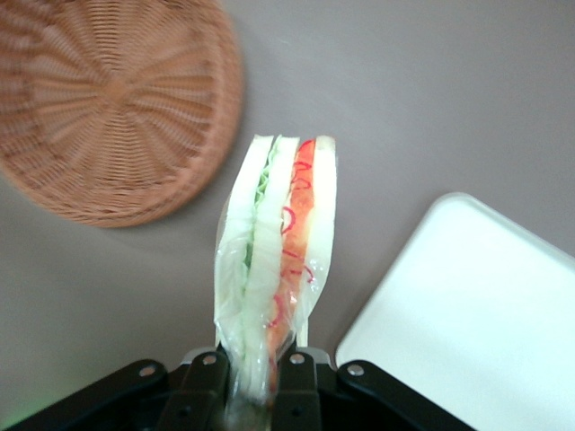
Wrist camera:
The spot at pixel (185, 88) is 0.017 m above the table.
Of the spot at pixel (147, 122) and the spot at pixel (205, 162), the spot at pixel (147, 122) is lower.
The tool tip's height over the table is 0.260 m.
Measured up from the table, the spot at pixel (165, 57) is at 0.016 m.
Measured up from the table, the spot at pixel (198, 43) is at 0.018 m.
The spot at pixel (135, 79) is 0.016 m above the table.
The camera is 0.412 m above the table.
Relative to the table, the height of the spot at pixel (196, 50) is 0.017 m.
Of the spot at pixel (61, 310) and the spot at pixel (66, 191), the spot at pixel (66, 191) is higher.
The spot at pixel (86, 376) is 0.000 m above the table.
